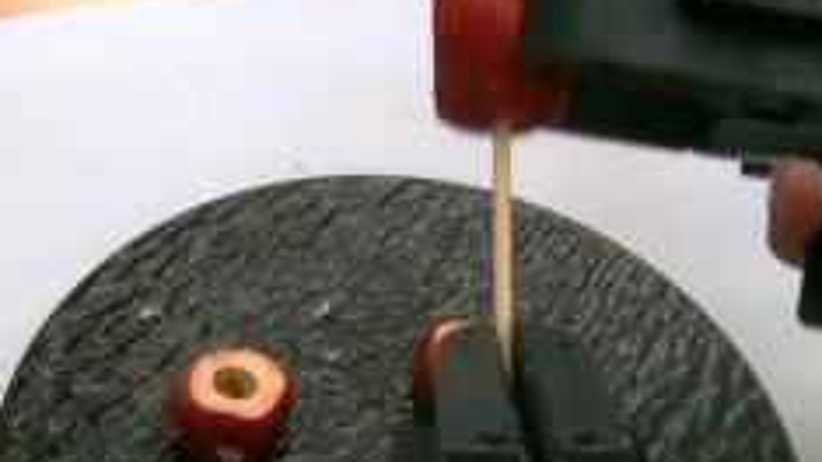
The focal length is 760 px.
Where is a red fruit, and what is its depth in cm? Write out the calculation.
Pixel: (229, 404)
Opposite edges: (166, 409), (288, 409)
Apparent span = 288 - 166 = 122 px
Actual span ~ 2.9 cm
Depth = focal length * actual span / apparent span = 760 * 2.9 / 122 = 18.1 cm
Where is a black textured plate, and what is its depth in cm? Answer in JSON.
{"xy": [309, 267], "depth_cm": 24.7}
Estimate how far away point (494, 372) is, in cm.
9.1
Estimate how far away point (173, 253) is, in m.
0.231
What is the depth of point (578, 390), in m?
0.086
